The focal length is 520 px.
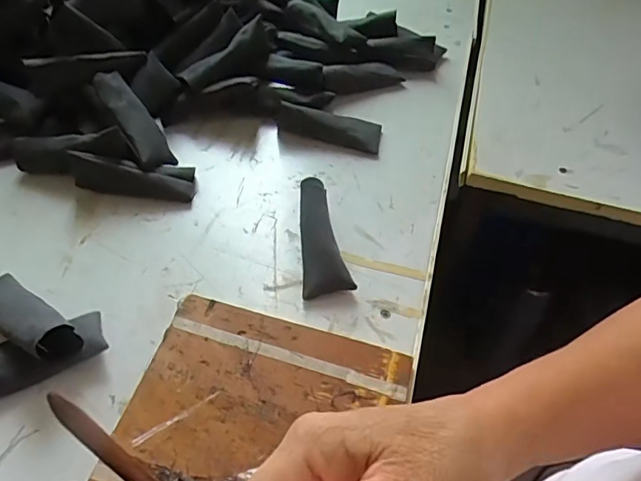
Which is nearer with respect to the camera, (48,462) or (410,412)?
(410,412)

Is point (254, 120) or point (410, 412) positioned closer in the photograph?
point (410, 412)

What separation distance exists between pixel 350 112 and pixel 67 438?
1.276 feet

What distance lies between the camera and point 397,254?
44.5 cm

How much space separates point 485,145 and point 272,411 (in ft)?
1.09

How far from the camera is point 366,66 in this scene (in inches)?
22.60

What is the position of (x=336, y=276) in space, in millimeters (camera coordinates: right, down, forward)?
(13, 29, 414)

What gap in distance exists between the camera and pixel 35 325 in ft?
1.11

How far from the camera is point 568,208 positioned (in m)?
0.51

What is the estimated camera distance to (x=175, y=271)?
421 millimetres

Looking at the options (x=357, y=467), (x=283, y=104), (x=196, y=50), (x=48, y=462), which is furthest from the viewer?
(x=196, y=50)

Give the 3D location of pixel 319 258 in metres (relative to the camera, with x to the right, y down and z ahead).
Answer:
(-0.001, 0.015, 0.419)

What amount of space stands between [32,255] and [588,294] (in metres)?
0.82

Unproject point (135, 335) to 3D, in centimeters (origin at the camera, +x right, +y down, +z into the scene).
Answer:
(-13.8, 7.1, 38.5)

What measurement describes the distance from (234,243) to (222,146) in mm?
126

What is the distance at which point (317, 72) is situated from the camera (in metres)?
0.54

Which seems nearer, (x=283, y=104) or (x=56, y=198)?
(x=56, y=198)

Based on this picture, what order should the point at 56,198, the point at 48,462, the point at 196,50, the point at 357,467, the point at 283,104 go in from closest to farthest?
the point at 357,467 → the point at 48,462 → the point at 56,198 → the point at 283,104 → the point at 196,50

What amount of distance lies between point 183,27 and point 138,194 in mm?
201

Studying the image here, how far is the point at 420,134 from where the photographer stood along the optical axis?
534 mm

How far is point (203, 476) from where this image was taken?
0.32 meters

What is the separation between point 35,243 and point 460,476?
1.293 ft

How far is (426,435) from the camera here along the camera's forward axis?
19.2 cm
